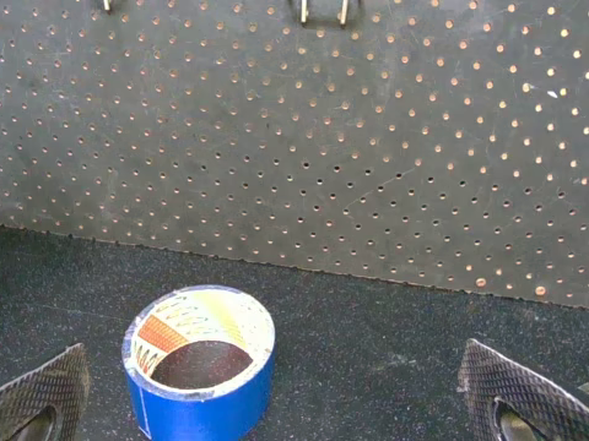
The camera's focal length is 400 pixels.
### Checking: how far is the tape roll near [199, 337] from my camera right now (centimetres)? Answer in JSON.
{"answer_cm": 29.1}

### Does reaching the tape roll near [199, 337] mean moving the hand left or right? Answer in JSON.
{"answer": "left"}

